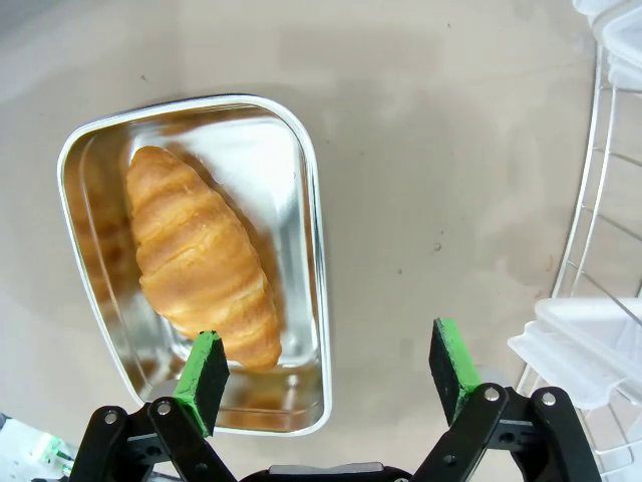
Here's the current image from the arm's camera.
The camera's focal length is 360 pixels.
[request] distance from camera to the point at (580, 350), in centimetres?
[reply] I'd say 11.5 centimetres.
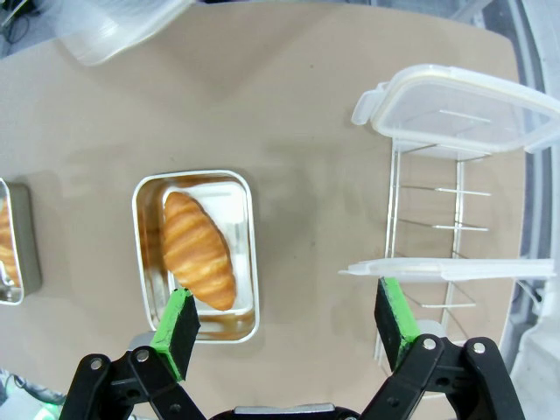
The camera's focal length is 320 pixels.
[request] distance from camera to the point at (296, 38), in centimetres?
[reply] I'd say 34.2 centimetres.
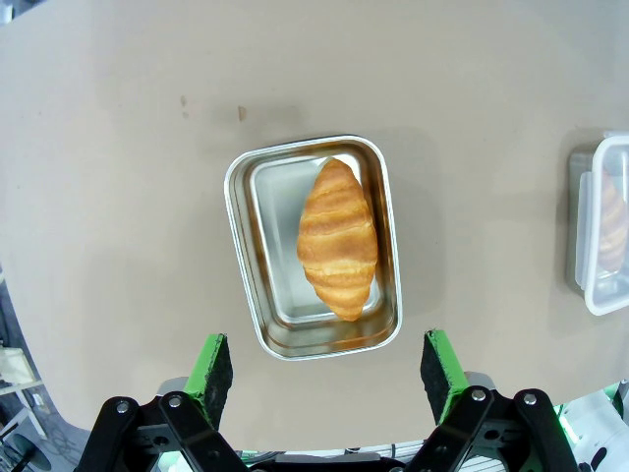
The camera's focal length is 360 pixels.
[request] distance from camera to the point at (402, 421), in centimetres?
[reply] I'd say 39.8 centimetres.
